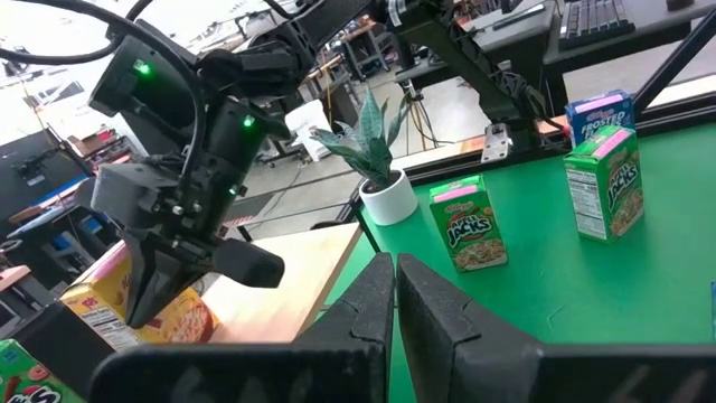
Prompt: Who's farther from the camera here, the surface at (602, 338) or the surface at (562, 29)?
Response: the surface at (562, 29)

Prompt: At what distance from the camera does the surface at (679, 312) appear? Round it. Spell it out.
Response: thirty-four centimetres

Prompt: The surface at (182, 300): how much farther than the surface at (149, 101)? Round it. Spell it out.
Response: ten centimetres

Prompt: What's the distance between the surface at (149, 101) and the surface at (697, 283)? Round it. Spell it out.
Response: fifty-three centimetres

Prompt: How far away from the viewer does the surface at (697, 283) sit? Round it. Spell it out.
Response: thirty-six centimetres

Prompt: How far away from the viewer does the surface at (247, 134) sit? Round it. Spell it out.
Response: thirty-one centimetres

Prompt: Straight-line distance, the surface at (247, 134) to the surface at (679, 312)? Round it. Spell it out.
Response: forty-three centimetres

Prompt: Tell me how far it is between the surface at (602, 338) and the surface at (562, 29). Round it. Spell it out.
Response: ninety-five centimetres

